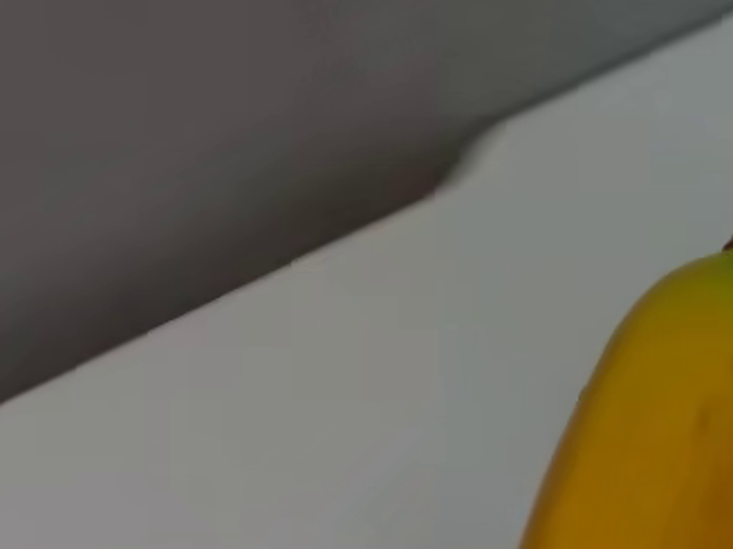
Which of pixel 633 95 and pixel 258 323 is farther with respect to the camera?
pixel 633 95

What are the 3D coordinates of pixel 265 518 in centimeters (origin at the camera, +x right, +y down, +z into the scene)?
(-3.2, 7.8, 43.6)

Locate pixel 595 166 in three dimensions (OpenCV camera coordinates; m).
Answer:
(0.094, -0.044, 0.568)

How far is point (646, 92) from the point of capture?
60.9cm

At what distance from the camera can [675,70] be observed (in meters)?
0.620

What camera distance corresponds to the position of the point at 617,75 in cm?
62.2

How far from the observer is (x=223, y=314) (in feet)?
1.685

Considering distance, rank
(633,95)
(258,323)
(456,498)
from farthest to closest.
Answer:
(633,95)
(258,323)
(456,498)

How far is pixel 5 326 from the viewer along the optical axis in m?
0.484

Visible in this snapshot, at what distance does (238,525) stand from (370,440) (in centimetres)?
5.4

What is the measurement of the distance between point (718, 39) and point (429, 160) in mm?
165

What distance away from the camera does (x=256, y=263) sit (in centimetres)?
53.6

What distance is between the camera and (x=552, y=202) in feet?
1.810

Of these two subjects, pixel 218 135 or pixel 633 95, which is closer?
pixel 218 135

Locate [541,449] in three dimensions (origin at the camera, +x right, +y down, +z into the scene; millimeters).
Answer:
(56, 56, 449)

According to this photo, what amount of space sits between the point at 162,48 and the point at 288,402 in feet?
0.425

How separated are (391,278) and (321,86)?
79mm

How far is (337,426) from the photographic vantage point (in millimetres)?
464

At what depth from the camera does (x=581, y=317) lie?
49.8 cm

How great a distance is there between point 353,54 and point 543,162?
0.362 ft

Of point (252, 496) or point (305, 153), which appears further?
point (305, 153)

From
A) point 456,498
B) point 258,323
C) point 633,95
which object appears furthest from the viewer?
point 633,95

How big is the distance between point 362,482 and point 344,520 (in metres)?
0.017
